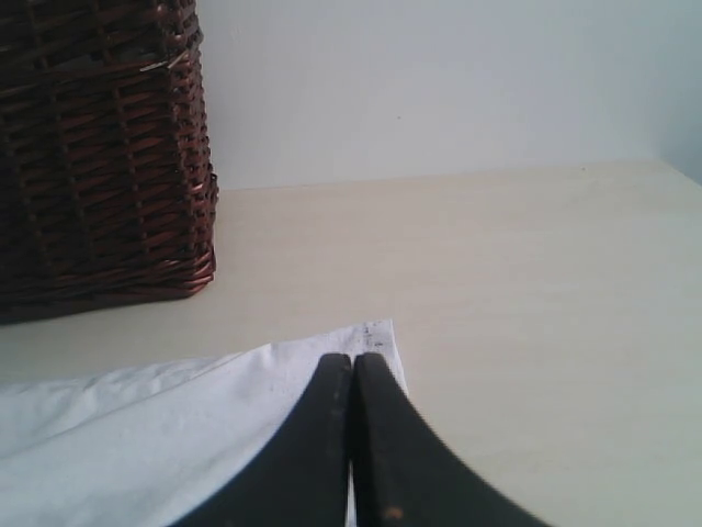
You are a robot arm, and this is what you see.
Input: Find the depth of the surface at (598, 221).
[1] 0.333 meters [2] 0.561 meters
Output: [2] 0.561 meters
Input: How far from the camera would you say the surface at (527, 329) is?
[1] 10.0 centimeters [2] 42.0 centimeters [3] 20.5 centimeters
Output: [2] 42.0 centimeters
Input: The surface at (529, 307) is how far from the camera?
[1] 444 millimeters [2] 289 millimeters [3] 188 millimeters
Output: [1] 444 millimeters
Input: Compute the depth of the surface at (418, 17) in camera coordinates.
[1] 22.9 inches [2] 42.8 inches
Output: [1] 22.9 inches
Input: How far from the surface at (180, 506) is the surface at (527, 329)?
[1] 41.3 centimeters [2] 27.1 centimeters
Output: [2] 27.1 centimeters
